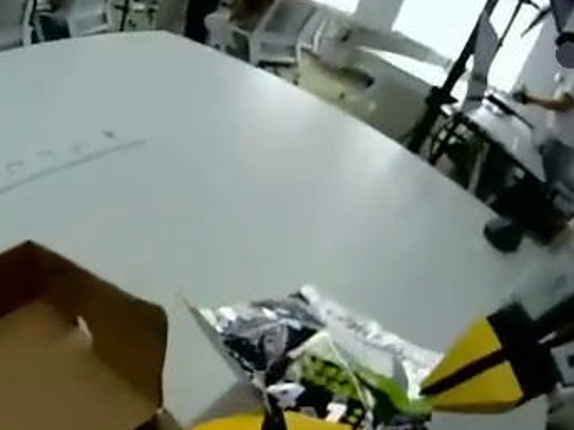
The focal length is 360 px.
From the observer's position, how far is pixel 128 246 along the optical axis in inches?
10.98

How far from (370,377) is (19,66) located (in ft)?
2.62

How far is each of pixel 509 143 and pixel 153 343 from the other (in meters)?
0.89

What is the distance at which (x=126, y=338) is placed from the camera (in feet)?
0.42

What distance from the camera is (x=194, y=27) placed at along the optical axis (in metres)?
2.70

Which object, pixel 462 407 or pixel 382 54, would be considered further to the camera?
pixel 382 54

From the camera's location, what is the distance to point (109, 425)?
0.329ft

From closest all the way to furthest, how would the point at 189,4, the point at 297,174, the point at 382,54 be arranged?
the point at 297,174, the point at 382,54, the point at 189,4

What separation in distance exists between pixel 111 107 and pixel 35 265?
0.35m

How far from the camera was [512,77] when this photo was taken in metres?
3.19

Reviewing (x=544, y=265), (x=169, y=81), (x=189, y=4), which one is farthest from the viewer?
(x=189, y=4)

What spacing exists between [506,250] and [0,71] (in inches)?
39.07

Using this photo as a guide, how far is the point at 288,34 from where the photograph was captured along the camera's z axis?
7.174 feet

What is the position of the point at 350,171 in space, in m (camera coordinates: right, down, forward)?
(0.093, -0.064, 0.512)

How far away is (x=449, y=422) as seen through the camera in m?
0.23

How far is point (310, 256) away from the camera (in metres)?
0.34

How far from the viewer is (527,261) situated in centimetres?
50.7

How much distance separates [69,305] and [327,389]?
0.479 feet

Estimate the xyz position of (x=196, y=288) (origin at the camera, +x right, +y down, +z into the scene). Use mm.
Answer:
(-71, 58, 269)

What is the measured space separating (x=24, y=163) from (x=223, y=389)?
0.33m

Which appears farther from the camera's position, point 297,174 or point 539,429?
point 297,174

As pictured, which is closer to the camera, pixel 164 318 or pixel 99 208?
pixel 164 318

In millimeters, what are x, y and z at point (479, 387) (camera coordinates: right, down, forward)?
(91, 78, 134)
